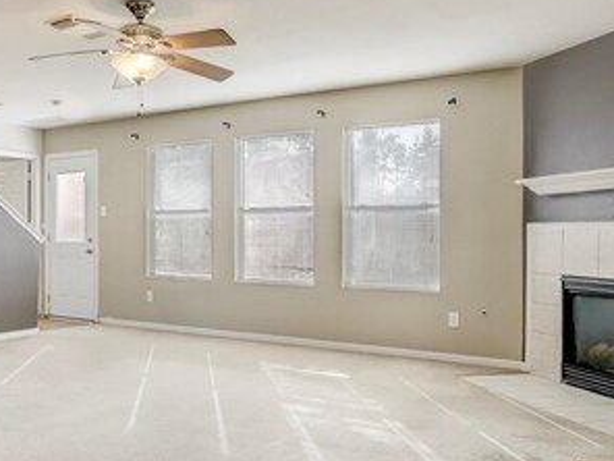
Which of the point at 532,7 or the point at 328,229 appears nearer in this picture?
the point at 532,7

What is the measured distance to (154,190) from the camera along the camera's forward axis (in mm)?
7456

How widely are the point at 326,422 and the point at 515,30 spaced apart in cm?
290

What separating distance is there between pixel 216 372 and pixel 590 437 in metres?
2.52

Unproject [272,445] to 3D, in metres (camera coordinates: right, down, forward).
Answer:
(-0.19, 1.11, 3.44)

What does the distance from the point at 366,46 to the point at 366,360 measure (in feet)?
8.53

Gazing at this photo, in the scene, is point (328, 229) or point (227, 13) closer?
point (227, 13)

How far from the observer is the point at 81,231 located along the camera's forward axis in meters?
7.95

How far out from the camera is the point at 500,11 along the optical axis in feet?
14.5

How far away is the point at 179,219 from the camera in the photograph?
732 cm

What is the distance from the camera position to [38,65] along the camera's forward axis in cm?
507

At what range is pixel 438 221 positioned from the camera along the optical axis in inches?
240

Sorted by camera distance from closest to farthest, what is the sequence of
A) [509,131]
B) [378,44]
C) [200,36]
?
[200,36]
[378,44]
[509,131]

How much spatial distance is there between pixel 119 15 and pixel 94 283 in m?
4.58

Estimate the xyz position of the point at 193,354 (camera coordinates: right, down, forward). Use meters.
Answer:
(-1.04, 1.13, 5.93)

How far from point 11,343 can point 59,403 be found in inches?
96.0

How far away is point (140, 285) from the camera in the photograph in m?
7.51

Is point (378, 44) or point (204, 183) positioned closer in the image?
point (378, 44)

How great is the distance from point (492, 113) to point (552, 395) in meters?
2.33

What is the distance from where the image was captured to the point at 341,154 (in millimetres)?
6419

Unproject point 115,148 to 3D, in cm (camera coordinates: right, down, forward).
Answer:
(-231, -99, 766)

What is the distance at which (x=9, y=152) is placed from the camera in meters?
7.70

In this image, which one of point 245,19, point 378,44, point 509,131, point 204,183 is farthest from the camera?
point 204,183
